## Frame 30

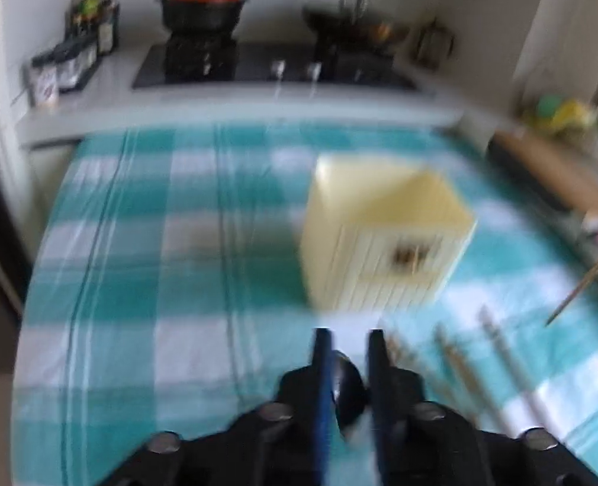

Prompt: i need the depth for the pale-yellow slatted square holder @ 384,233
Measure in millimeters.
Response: 318 mm

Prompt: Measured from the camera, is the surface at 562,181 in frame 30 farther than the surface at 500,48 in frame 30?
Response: no

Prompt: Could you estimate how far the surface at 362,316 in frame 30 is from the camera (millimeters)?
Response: 398 mm

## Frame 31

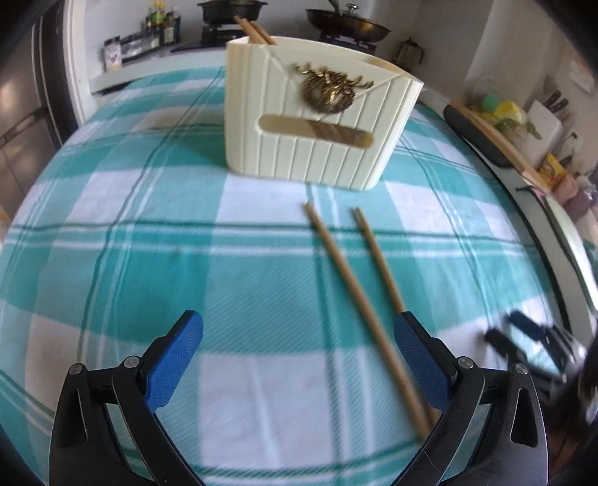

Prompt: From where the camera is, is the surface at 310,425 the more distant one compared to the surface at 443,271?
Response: no

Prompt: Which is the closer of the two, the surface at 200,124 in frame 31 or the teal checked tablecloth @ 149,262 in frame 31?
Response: the teal checked tablecloth @ 149,262 in frame 31

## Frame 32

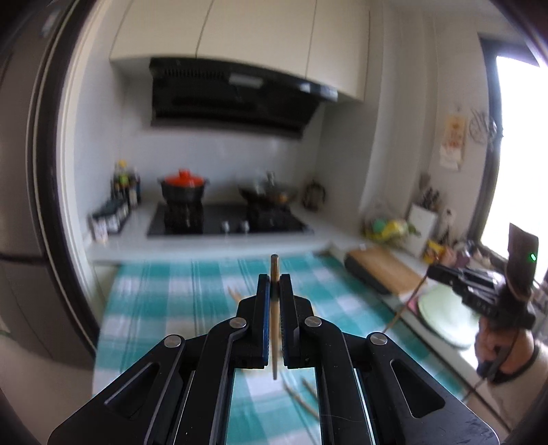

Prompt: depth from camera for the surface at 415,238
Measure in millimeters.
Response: 915 mm

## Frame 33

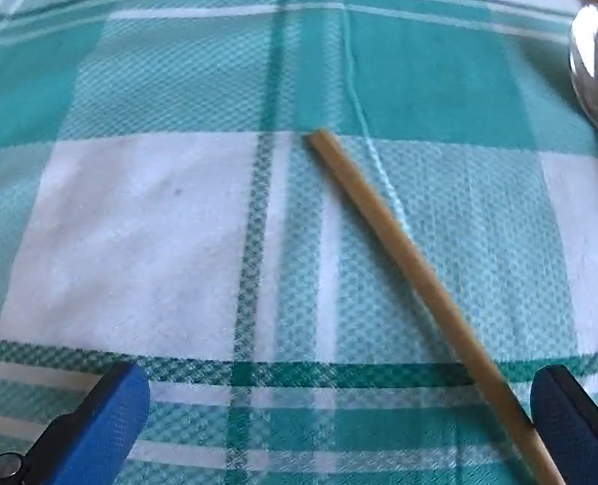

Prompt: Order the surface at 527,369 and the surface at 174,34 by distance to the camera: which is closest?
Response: the surface at 527,369

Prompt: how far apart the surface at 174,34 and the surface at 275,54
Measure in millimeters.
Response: 47 mm

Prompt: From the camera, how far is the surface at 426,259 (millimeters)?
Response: 131 mm

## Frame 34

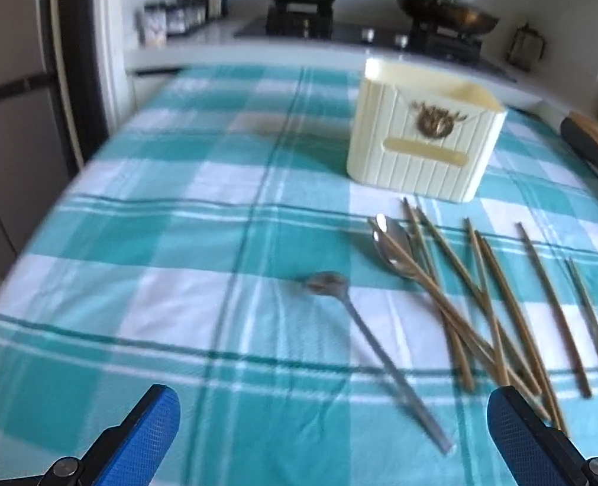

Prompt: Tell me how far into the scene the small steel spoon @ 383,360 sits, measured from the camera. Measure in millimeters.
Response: 248 mm

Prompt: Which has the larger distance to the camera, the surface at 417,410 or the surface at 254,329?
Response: the surface at 254,329

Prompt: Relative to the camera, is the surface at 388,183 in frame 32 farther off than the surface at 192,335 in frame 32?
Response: yes

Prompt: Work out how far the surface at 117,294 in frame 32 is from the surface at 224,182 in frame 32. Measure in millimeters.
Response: 901 mm

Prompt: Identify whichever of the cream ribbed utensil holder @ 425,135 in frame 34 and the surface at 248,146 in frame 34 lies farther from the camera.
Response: the surface at 248,146 in frame 34

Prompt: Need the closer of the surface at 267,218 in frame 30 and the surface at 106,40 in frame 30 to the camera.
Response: the surface at 267,218 in frame 30

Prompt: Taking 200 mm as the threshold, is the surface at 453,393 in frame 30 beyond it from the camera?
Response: yes

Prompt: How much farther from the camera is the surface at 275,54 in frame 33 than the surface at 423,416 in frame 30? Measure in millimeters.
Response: 97 mm

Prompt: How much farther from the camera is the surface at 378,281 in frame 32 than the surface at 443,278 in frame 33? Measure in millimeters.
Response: 541 mm

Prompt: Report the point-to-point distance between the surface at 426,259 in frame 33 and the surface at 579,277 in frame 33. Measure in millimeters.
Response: 52 mm

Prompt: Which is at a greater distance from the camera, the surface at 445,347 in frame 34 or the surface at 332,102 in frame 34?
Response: the surface at 332,102 in frame 34

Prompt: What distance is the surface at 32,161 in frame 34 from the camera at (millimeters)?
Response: 827 mm

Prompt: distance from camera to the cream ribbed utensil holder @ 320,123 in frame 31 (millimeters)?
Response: 166 mm

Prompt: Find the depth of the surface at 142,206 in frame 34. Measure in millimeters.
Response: 366 mm

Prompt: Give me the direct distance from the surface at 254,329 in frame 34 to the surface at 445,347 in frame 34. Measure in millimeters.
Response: 146 mm

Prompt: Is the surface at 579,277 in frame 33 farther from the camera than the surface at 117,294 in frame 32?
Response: no

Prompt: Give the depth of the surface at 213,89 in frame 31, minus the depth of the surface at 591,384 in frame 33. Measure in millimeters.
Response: 233 mm

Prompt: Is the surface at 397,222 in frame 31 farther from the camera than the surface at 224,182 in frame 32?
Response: no

